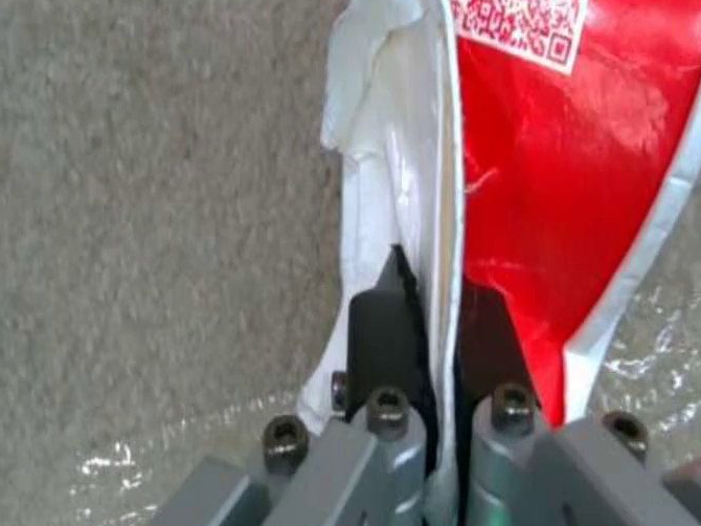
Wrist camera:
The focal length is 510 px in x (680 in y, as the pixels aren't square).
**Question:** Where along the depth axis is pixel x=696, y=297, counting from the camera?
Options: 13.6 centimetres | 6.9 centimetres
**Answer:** 13.6 centimetres

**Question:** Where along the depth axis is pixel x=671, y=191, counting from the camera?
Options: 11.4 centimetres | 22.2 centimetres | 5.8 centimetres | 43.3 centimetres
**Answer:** 11.4 centimetres

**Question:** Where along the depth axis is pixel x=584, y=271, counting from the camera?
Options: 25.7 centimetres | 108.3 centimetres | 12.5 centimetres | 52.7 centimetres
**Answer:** 12.5 centimetres

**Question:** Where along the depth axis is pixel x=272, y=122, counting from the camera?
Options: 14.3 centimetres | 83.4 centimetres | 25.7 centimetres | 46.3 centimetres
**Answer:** 14.3 centimetres

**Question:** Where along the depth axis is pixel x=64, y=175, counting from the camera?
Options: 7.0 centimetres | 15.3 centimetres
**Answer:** 15.3 centimetres

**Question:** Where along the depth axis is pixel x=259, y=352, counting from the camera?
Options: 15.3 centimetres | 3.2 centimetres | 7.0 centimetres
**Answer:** 15.3 centimetres

